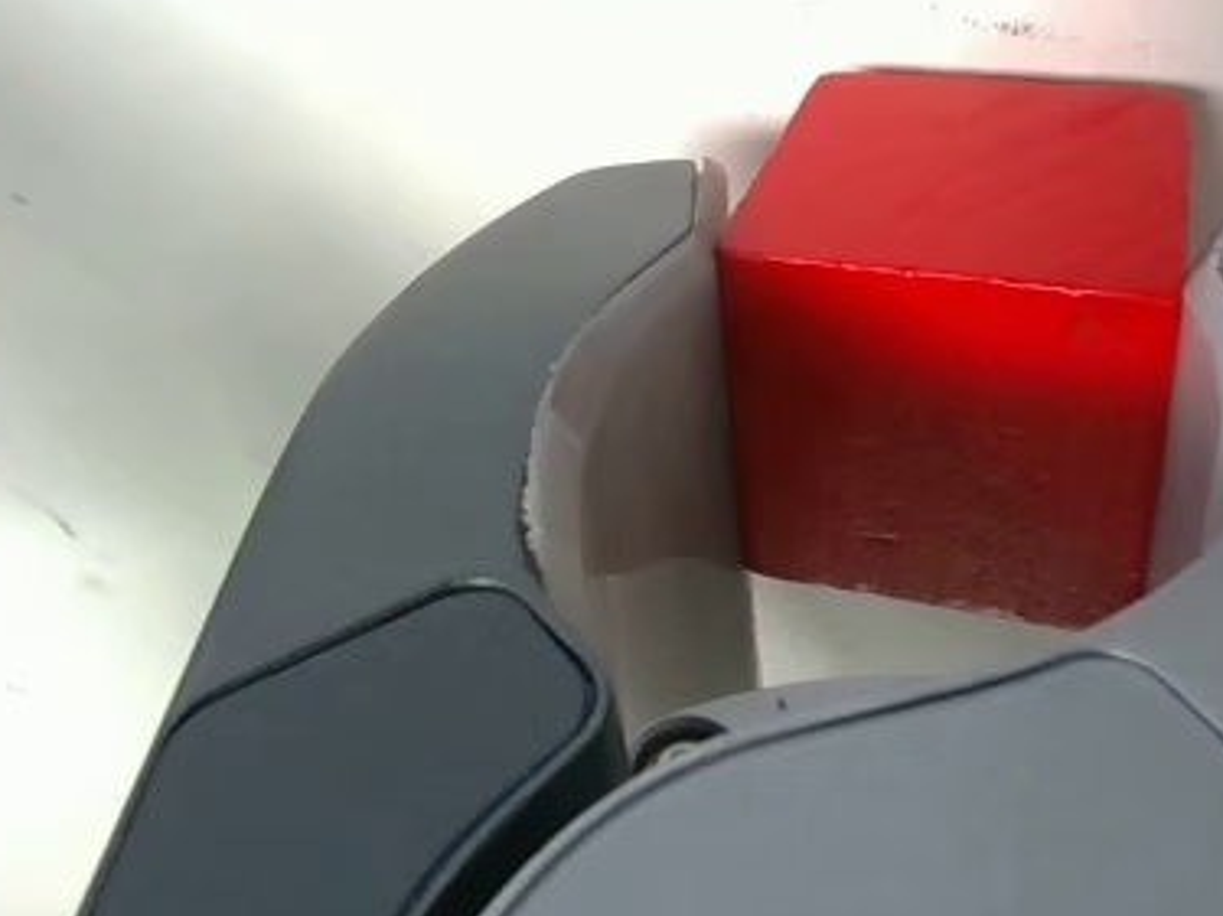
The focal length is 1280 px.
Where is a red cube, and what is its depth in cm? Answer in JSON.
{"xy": [963, 330], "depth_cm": 11.0}
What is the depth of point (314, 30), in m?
0.174
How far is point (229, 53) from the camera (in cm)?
18.1
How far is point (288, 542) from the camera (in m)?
0.080
